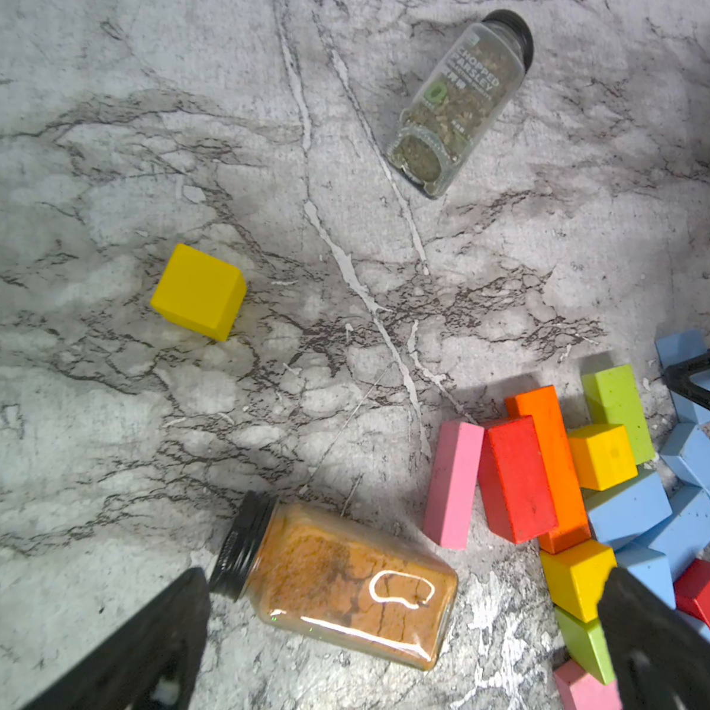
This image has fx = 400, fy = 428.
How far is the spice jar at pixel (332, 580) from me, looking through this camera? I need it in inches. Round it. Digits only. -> 7
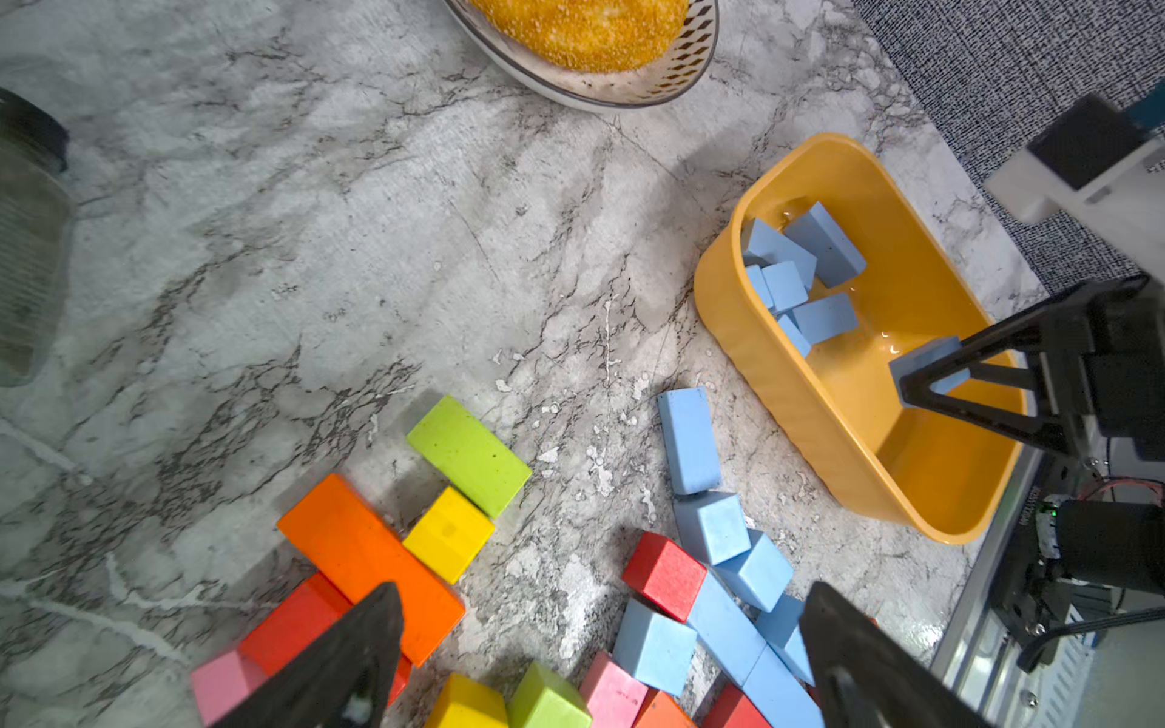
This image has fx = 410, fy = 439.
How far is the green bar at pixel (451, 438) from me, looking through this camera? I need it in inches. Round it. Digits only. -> 8
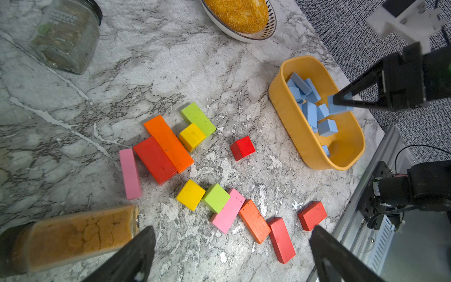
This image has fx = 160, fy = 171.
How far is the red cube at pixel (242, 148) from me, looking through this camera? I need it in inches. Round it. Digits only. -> 10
